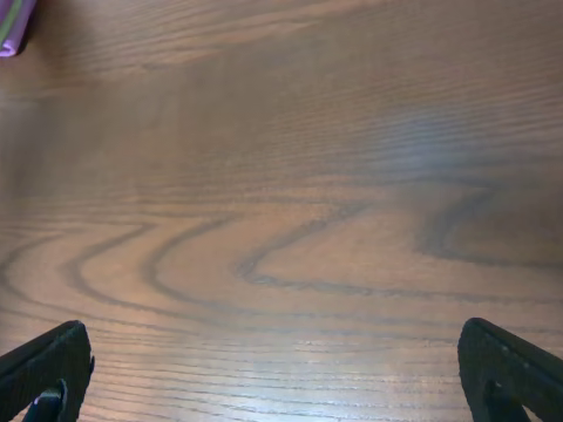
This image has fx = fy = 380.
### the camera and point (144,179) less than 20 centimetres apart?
No

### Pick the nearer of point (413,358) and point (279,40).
Point (413,358)

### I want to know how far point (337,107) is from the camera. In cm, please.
31.4 centimetres

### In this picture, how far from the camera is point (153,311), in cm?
32.1 centimetres

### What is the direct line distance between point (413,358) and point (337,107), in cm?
19.6 centimetres

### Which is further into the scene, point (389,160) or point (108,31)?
Point (108,31)

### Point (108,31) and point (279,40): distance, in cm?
24.5 centimetres

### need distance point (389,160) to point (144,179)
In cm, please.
22.9 centimetres

